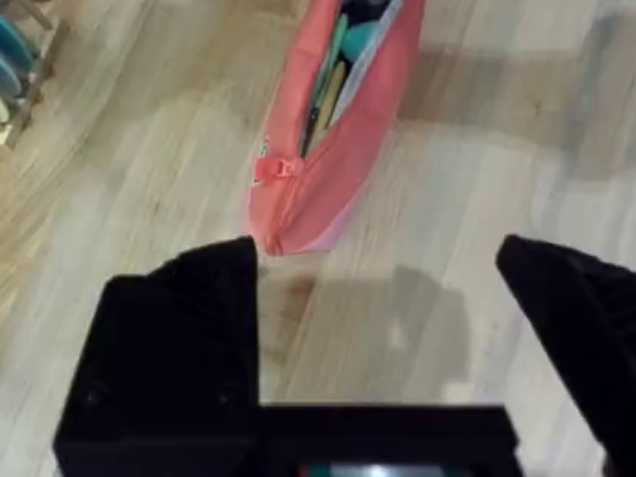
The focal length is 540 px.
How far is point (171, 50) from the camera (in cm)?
48.9
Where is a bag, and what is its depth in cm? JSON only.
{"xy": [313, 163], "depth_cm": 35.9}
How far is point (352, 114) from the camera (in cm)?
36.9
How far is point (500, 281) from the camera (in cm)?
42.2
